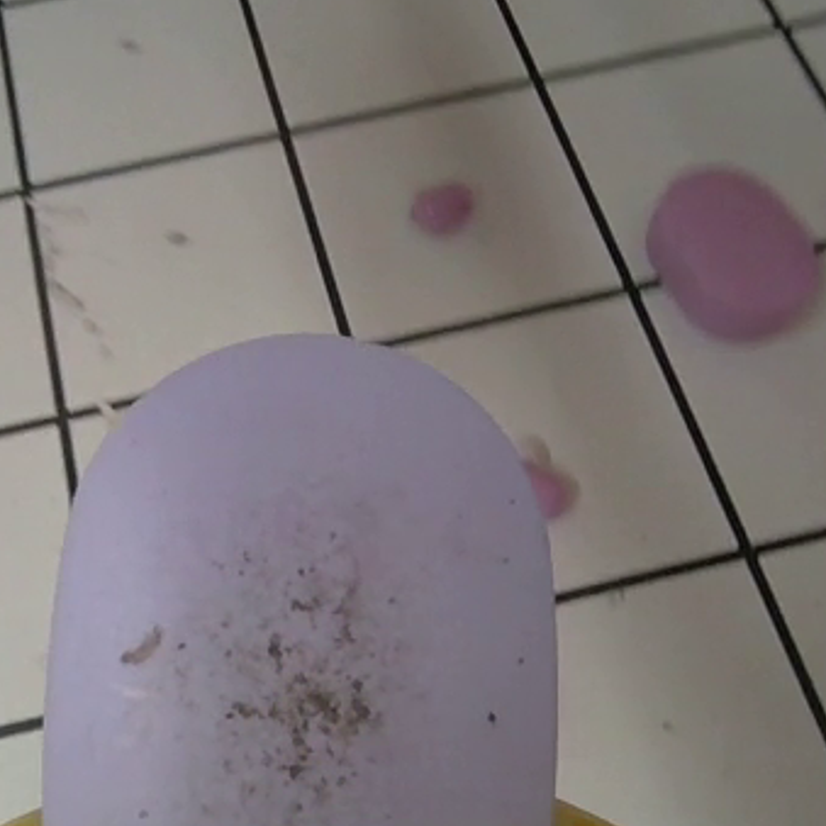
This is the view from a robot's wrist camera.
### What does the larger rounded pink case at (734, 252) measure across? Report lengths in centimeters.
About 6.1 cm

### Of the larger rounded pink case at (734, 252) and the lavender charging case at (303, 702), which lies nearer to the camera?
The lavender charging case

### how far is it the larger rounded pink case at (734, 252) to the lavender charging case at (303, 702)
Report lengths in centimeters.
About 29.4 cm

